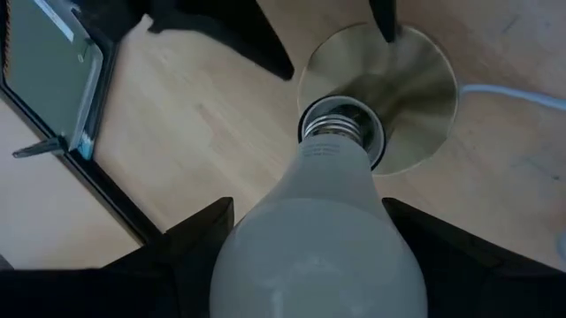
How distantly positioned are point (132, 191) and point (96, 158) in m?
0.070

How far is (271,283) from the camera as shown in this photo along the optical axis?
61 mm

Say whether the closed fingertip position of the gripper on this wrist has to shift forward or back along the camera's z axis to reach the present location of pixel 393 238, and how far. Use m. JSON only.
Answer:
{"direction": "back", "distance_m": 0.042}

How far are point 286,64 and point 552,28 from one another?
143mm

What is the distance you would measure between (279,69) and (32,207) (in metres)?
0.671

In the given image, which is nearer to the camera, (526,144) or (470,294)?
(470,294)

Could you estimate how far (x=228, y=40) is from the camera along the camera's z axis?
0.159 m

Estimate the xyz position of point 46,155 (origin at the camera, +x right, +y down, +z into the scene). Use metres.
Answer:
(-0.380, -0.008, 0.451)

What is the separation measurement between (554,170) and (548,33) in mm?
80

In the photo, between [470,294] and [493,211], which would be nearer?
[470,294]

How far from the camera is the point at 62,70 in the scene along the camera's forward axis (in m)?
0.314

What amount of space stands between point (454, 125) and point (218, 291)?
0.182 m

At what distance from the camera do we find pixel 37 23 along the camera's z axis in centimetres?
29.8

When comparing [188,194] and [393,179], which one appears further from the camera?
[188,194]

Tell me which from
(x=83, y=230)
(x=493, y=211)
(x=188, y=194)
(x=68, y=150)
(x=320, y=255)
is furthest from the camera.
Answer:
(x=83, y=230)

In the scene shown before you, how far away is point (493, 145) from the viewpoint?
0.181 metres

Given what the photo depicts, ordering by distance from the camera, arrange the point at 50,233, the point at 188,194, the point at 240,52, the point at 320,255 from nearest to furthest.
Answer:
the point at 320,255
the point at 240,52
the point at 188,194
the point at 50,233

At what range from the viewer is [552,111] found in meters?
0.161

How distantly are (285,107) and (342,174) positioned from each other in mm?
154

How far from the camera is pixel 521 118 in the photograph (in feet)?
0.555

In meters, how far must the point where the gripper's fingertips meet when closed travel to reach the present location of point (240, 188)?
0.190

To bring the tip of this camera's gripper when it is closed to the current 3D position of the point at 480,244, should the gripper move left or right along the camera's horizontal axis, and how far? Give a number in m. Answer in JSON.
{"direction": "right", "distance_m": 0.037}

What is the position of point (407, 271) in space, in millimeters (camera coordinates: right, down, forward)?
(28, 26, 66)

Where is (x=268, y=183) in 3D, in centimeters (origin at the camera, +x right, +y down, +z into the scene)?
(-1.6, 2.1, 27.2)

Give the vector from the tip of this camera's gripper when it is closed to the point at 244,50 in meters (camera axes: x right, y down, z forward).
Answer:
(-0.033, -0.083, 0.055)

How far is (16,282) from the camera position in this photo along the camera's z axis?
35mm

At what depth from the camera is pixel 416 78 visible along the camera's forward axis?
0.591ft
